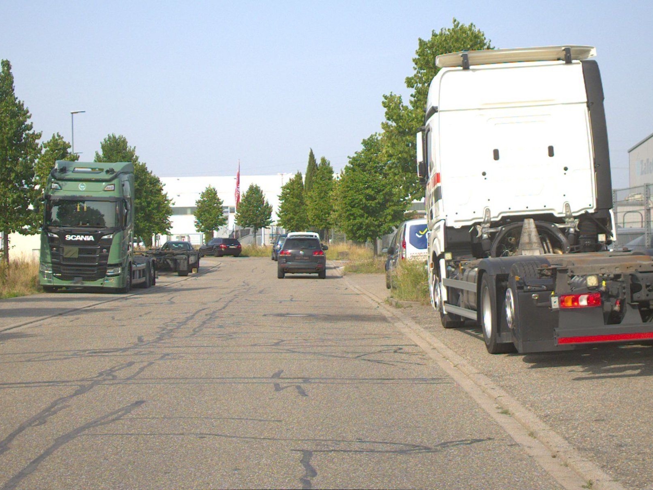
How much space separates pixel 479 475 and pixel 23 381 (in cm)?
664

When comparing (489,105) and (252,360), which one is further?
(489,105)

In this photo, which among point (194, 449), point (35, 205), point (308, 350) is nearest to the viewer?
point (194, 449)

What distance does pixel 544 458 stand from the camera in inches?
359

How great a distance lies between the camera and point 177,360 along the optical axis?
15.8 meters

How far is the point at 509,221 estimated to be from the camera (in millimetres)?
19686

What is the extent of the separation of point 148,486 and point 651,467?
305 centimetres

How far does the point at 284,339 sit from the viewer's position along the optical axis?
1905cm

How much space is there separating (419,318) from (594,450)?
46.3ft

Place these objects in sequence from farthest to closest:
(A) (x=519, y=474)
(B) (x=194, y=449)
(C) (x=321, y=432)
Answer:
(C) (x=321, y=432)
(B) (x=194, y=449)
(A) (x=519, y=474)

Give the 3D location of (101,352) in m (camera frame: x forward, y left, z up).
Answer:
(17.37, 2.80, -1.33)

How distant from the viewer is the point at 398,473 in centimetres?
867

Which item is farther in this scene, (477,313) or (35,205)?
(35,205)

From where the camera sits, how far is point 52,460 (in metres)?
9.07

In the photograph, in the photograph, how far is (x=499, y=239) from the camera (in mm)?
19751

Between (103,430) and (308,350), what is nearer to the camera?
(103,430)

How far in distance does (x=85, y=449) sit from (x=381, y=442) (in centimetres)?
205

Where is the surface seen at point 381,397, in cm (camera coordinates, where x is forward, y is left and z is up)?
(1242, -49, -134)

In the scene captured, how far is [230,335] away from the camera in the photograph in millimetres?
20004

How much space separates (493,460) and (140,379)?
18.1 feet

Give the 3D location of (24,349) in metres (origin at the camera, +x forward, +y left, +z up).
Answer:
(18.36, 3.97, -1.37)

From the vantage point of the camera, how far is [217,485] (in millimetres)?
8085

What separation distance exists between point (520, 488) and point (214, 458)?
2.05 meters
